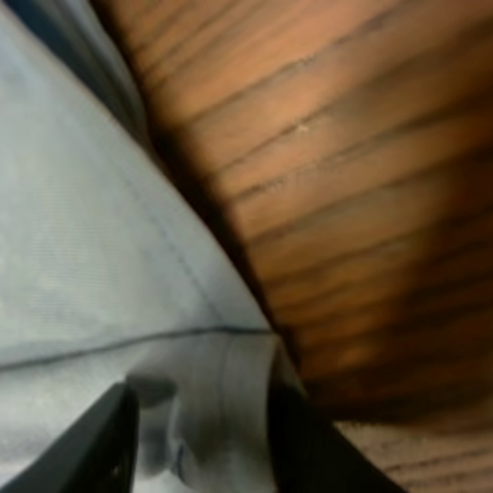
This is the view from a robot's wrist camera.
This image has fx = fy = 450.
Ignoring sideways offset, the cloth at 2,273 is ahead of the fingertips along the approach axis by 2.6 centimeters.
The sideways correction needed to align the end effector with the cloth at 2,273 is 5.0 centimeters left.
